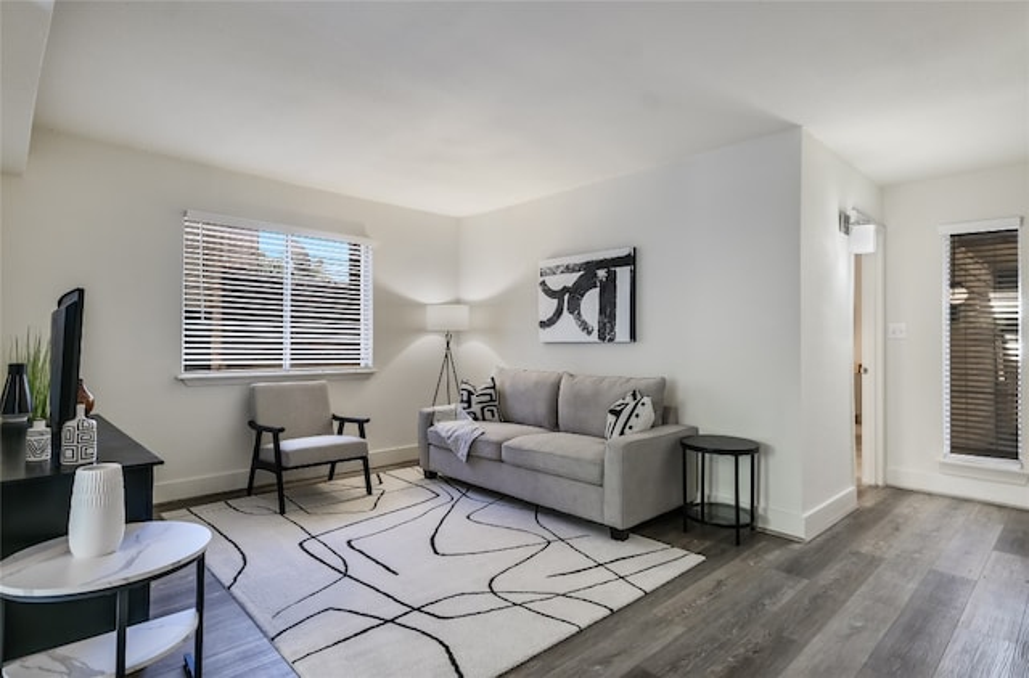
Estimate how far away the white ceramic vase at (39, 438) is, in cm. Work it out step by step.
Edge pixels: (38, 419), (38, 462)
Physical size ≈ 14.1 cm
Size in the image = 462 − 419 = 43 px
Focal length ≈ 540 px
Distance from the camera = focal length × physical size / size in the image = 540 × 14.1 / 43 = 177.1 cm
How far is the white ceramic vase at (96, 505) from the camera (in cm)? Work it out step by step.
Edge pixels: (95, 463), (95, 557)
Physical size ≈ 26.5 cm
Size in the image = 557 − 463 = 94 px
Distance from the camera = focal length × physical size / size in the image = 540 × 26.5 / 94 = 152.2 cm
